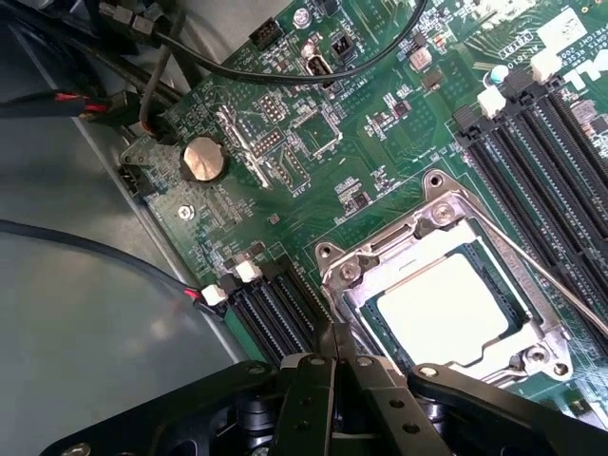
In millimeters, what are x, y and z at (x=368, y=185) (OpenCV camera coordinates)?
(28, -20, 161)

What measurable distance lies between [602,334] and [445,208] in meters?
0.08

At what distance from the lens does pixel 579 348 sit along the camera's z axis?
0.15 meters

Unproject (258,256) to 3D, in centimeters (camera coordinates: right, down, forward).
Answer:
(-2.1, 1.1, 17.8)

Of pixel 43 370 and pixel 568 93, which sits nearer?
pixel 43 370

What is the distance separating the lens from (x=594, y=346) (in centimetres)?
15.0

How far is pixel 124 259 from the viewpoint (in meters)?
0.15

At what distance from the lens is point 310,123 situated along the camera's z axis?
0.16 meters

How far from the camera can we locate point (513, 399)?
0.288 ft

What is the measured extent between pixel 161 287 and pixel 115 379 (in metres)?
0.05

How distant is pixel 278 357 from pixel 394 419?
10.7cm

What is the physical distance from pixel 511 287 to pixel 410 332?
0.04 m

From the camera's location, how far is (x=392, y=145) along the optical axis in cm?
15.7

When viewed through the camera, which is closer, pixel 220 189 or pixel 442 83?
pixel 442 83

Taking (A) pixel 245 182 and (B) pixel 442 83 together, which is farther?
(A) pixel 245 182

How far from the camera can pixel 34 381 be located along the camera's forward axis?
0.329ft

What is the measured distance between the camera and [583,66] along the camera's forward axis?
0.453 ft

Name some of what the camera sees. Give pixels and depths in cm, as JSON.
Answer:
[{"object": "metal-framed socket", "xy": [432, 217], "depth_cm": 15.2}, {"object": "green motherboard", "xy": [313, 142], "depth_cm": 16.4}]
